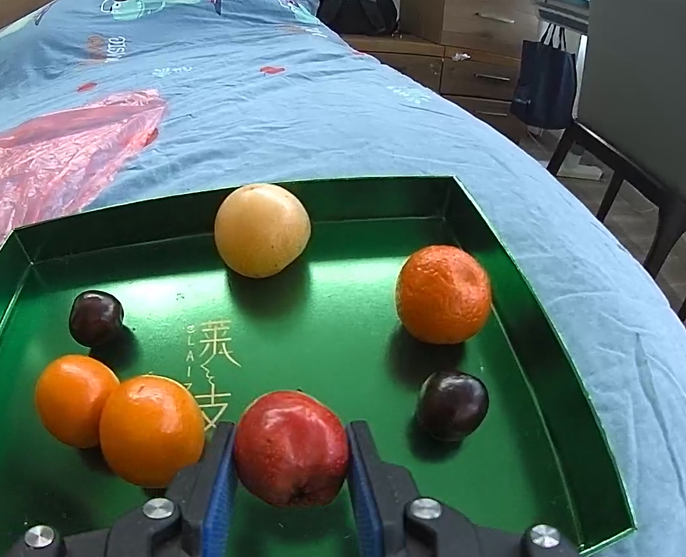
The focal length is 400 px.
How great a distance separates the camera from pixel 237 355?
6.98 inches

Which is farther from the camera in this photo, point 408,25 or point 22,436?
point 408,25

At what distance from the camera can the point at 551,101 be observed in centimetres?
127.4

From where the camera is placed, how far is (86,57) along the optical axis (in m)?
0.78

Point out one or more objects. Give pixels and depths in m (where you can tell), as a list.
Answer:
- pink plastic sheet [40,157]: 0.337 m
- mandarin [444,295]: 0.165 m
- yellow fruit [262,229]: 0.196 m
- grey chair [650,85]

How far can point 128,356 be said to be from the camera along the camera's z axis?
0.17 metres

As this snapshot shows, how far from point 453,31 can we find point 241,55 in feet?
3.33

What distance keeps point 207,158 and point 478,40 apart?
149.0cm

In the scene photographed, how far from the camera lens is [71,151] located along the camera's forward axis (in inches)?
13.45

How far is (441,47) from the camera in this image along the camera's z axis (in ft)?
4.39

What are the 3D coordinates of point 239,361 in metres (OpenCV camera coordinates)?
(-0.047, 0.037, 0.175)

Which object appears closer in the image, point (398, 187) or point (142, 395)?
point (142, 395)

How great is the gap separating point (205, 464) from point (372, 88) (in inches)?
20.79

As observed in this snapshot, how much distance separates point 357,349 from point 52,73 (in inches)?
42.45

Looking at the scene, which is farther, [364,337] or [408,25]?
[408,25]

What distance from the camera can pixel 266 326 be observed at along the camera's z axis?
0.628 ft

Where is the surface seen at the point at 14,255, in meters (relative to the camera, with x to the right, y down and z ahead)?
(-0.216, -0.023, 0.203)

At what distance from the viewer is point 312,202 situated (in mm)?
243
